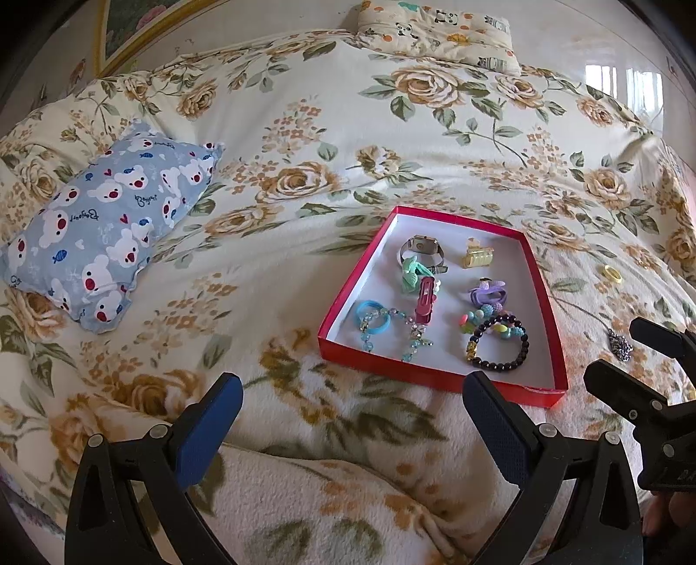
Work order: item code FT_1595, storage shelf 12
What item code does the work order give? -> The item code is FT_1595.
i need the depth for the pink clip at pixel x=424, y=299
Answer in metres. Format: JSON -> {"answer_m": 0.286}
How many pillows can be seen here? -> There are two pillows.
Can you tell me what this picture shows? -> A shallow red-edged tray of bracelets, hair clips and other small accessories rests on a cream floral cover, with black gripper parts in the foreground.
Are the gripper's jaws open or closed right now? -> The gripper is open.
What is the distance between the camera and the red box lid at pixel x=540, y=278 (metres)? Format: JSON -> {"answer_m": 0.290}
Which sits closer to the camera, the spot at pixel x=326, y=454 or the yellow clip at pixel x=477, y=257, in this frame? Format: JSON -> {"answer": "spot at pixel x=326, y=454"}
